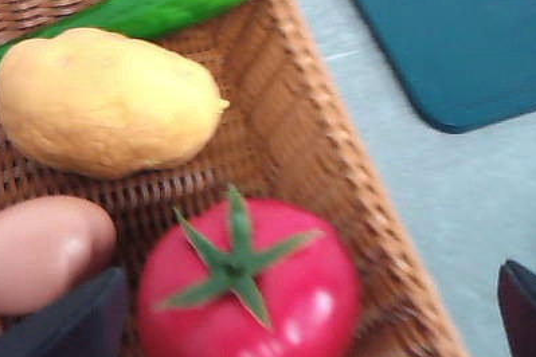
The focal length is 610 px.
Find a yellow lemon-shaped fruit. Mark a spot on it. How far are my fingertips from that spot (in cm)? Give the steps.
Where the fingertips would meet: at (320, 281), depth ≈ 12.3 cm
Yellow lemon-shaped fruit: at (97, 104), depth ≈ 24.9 cm
Forward = object depth − fingertip depth = 24.9 − 12.3 = 12.6 cm
Right of the fingertips ≈ -9.0 cm
Down from the fingertips ≈ -4.2 cm
Total distance = √(forward² + right² + down²) = √(12.6² + (-9.0)² + (-4.2)²) = 16.0 cm
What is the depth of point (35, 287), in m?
0.234
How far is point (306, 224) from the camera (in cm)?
22.7
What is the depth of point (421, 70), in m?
0.365
